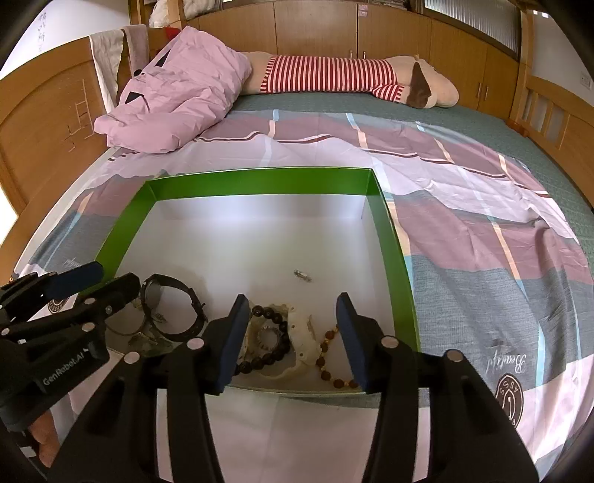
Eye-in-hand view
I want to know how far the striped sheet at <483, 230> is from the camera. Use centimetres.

Roughly 24.8 cm.

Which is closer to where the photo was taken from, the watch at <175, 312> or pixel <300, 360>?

Pixel <300, 360> is the nearer one.

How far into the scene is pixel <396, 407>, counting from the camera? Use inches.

It's 1.8 in away.

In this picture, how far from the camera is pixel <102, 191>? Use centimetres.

Depth: 36.9 cm.

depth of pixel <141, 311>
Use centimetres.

Its depth is about 19.9 cm.

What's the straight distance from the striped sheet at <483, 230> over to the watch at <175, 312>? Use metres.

About 0.407 m, straight-line.

